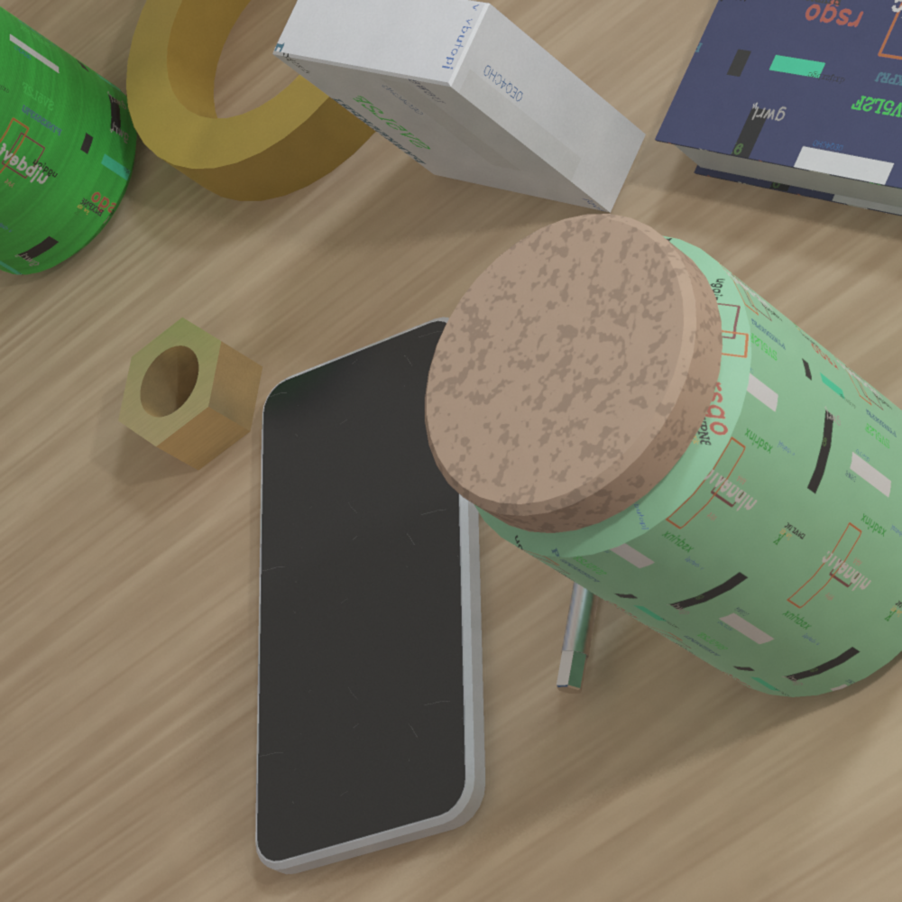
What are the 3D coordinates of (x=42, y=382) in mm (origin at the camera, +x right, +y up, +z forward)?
(-138, 23, 947)

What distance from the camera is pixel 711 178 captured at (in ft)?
2.624

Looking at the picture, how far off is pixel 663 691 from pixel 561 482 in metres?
0.139

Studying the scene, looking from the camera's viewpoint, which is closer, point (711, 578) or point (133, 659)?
point (711, 578)

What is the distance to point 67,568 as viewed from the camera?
0.903 m

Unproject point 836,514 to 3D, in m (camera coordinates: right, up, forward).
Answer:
(0.090, -0.015, 0.654)

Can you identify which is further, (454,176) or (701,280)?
(454,176)

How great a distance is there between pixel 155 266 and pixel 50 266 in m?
0.045

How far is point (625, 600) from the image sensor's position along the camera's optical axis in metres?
0.659

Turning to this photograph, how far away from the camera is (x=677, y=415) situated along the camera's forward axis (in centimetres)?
61.1

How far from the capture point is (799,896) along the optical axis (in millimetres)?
692

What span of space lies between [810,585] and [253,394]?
0.267 metres

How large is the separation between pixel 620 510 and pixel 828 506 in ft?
0.192

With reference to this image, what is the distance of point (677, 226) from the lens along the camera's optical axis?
80.1 cm

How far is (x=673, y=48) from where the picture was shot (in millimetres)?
829

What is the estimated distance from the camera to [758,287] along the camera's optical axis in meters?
0.774

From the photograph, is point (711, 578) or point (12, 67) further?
point (12, 67)
